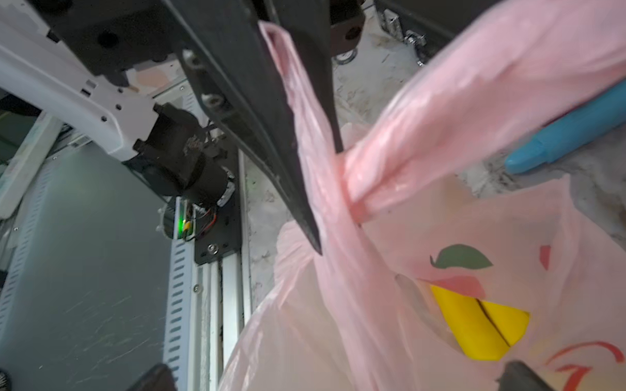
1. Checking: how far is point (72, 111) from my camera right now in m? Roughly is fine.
0.36 metres
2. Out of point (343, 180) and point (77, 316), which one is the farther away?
Point (77, 316)
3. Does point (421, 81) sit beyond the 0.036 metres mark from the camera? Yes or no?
Yes
